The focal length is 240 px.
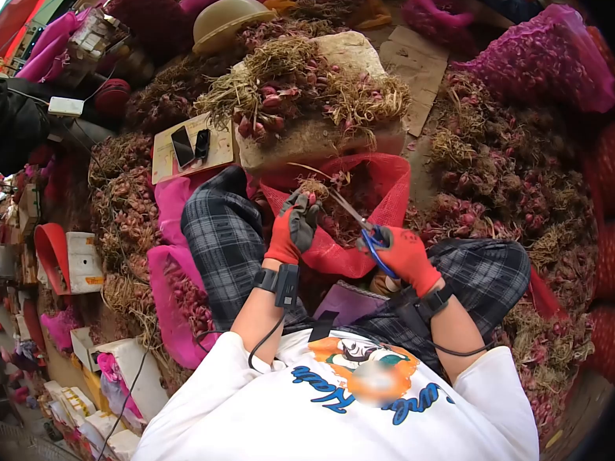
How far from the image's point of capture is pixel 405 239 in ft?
1.26

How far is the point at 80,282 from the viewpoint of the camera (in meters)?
0.91

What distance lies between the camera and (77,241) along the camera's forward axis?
37.87 inches

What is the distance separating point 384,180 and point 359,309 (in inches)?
12.59

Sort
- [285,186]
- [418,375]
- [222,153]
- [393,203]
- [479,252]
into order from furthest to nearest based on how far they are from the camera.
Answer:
1. [222,153]
2. [285,186]
3. [393,203]
4. [479,252]
5. [418,375]

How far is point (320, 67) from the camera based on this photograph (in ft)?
1.68

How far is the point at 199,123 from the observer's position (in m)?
0.78

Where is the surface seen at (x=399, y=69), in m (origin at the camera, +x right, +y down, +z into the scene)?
(0.419, -0.696, 0.824)

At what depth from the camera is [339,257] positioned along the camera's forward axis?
50.6cm

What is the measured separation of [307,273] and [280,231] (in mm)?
468

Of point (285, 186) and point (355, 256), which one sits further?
point (285, 186)

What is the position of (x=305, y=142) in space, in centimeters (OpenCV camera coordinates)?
(-0.2, -21.6, 56.9)

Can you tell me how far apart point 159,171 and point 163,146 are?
0.10 metres

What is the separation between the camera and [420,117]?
79.0 cm

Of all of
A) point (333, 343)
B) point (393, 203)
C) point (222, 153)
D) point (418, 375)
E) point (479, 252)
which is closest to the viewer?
point (418, 375)

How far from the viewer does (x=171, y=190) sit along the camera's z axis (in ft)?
2.40

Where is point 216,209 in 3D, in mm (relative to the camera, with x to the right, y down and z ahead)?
(-169, -40, 425)

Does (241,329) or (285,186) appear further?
(285,186)

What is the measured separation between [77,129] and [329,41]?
1.18m

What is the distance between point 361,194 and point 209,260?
406 mm

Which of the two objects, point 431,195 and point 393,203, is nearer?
point 393,203

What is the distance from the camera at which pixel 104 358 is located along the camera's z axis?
744 millimetres

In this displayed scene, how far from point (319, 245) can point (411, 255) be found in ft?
0.73
